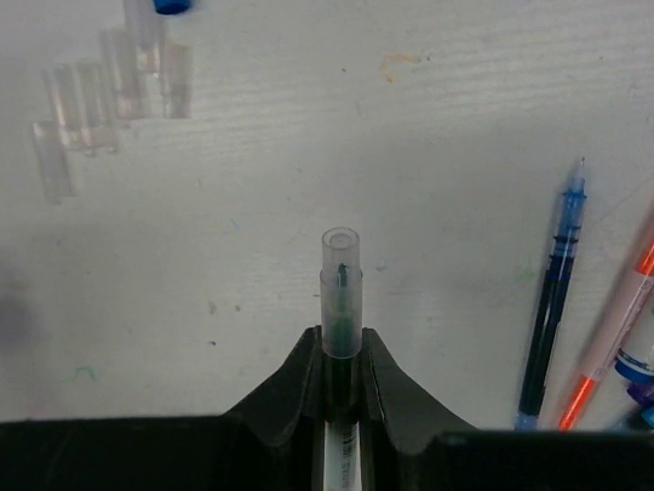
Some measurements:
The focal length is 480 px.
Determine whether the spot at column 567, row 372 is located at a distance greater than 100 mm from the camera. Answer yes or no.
yes
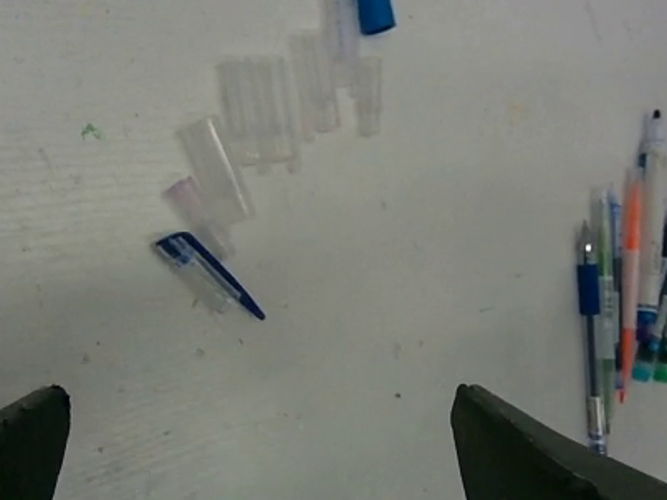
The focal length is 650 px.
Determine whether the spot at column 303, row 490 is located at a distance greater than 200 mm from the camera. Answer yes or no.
yes
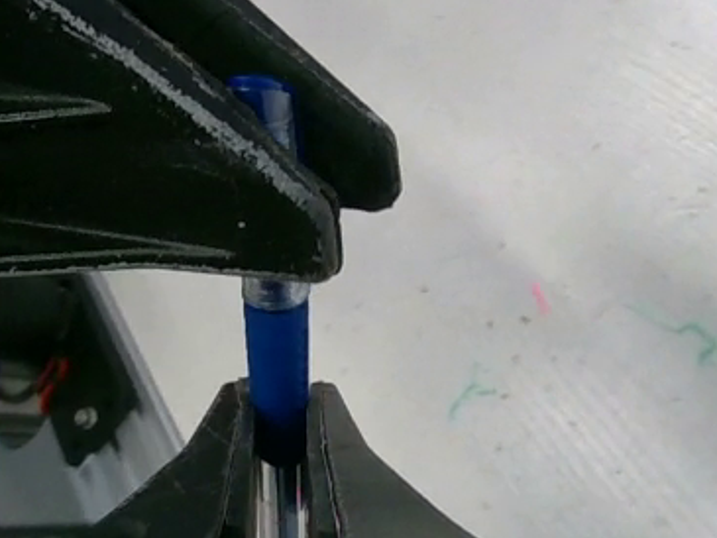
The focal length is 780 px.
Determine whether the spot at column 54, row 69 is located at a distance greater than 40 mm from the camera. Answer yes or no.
yes
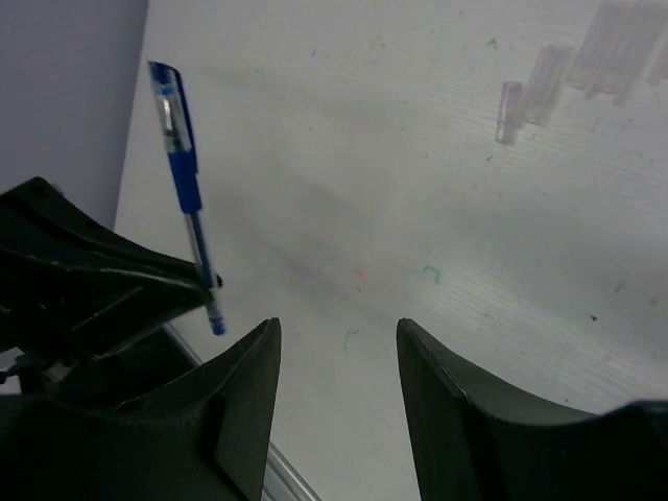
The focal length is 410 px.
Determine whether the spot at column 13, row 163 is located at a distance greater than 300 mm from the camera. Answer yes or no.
yes
